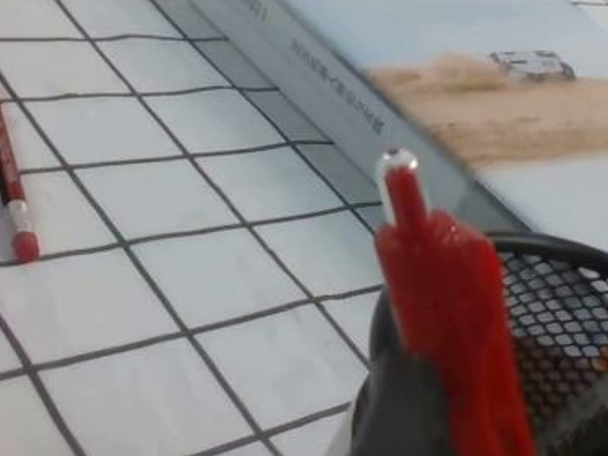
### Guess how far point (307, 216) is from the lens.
It's about 34.7 centimetres away.

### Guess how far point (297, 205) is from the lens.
It's about 35.1 centimetres away.

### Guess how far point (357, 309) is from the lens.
It's about 31.5 centimetres away.

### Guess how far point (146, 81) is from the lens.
It's about 38.3 centimetres away.

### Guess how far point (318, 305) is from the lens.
It's about 30.9 centimetres away.

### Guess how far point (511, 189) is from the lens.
It's about 34.1 centimetres away.

